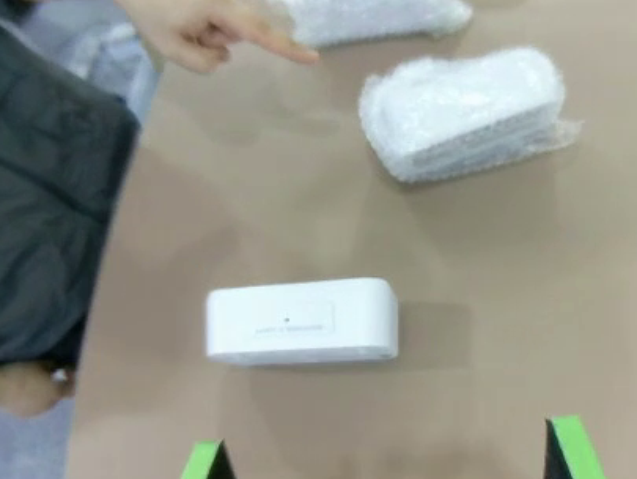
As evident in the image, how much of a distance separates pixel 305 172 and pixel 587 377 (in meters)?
0.295

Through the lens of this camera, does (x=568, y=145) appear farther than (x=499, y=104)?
Yes

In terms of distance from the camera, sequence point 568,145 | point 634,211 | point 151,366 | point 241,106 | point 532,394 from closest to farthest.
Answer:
point 532,394 < point 634,211 < point 568,145 < point 151,366 < point 241,106

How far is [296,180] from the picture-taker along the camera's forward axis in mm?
513

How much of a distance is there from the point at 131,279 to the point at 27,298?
16.3 centimetres

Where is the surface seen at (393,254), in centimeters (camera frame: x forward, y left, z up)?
(46.1, -6.1, -1.2)

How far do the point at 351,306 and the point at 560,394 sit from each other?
17.0cm

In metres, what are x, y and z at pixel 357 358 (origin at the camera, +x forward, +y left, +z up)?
(0.414, -0.028, -0.087)

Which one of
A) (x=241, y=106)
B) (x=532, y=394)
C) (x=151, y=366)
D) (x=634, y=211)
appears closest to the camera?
(x=532, y=394)

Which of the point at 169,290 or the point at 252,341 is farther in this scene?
the point at 169,290

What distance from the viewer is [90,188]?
64.0 centimetres

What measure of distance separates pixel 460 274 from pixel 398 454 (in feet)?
0.483

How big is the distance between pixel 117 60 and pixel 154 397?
1843 millimetres

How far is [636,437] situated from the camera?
35.5cm

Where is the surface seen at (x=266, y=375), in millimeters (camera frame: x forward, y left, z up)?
(452, 43, -109)

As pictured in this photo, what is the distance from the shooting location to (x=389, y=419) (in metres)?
0.413

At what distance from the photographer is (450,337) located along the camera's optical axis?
42.3 centimetres

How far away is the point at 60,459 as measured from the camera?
1.491 meters

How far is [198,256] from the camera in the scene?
51.1 centimetres

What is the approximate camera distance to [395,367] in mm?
426

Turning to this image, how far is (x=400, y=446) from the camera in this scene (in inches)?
15.87

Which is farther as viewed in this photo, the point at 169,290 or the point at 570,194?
the point at 169,290

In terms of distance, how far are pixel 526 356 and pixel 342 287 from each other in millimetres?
150
